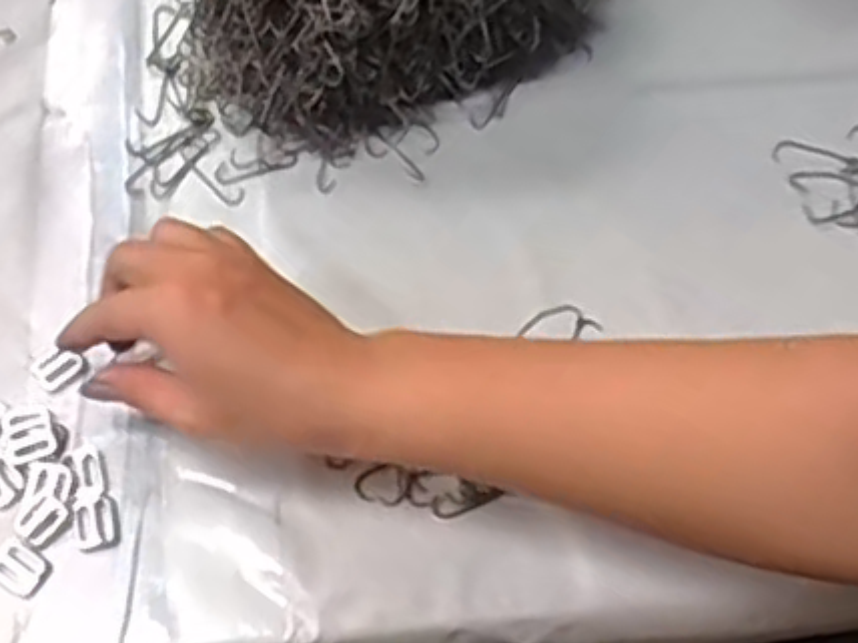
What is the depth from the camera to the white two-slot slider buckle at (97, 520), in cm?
46.9
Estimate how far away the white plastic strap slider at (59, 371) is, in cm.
50.0
